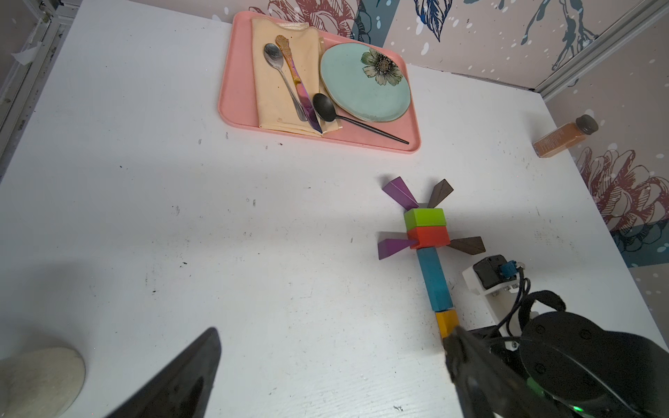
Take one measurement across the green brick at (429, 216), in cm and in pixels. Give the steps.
True size ≈ 6.9 cm
Endpoints: (405, 220), (444, 215)
Size in pixels = √((444 − 405)² + (220 − 215)²) = 39 px
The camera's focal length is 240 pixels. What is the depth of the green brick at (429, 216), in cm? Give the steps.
Distance = focal length × true size ÷ size in pixels = 240 × 6.9 ÷ 39 = 42.5 cm
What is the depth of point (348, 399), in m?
0.29
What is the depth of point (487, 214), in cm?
47.6
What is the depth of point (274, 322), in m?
0.30
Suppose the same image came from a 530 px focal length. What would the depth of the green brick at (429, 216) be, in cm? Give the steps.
Distance = focal length × true size ÷ size in pixels = 530 × 6.9 ÷ 39 = 93.8 cm
